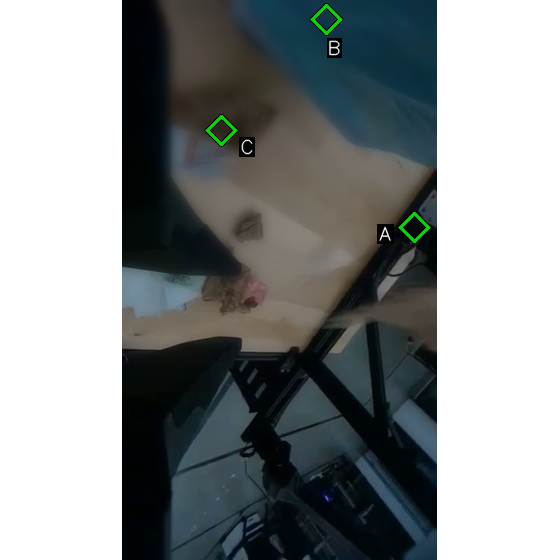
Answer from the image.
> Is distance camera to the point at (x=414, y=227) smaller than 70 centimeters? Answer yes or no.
yes
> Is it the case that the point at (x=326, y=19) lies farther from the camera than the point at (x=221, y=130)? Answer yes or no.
no
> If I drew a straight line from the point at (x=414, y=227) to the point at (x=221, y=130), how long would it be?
44.0 centimeters
